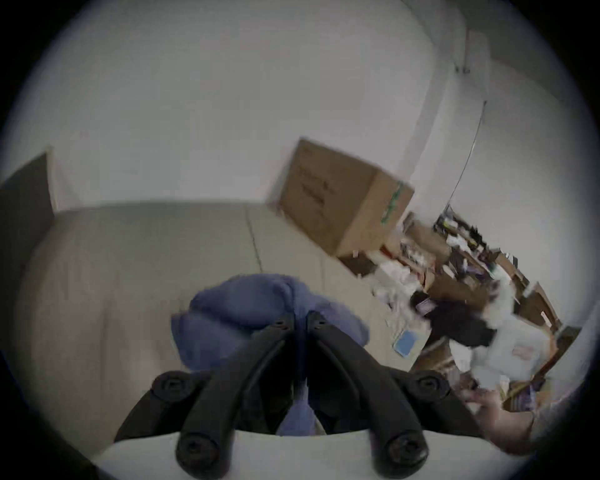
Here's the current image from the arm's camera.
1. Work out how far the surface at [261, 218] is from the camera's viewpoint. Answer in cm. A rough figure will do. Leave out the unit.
97
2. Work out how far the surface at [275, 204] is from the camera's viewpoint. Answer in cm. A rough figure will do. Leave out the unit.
123
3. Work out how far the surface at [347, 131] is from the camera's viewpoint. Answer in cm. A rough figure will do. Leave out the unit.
116
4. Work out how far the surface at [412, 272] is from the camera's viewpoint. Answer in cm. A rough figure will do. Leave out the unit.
101
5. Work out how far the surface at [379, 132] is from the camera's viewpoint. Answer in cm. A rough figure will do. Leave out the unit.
132
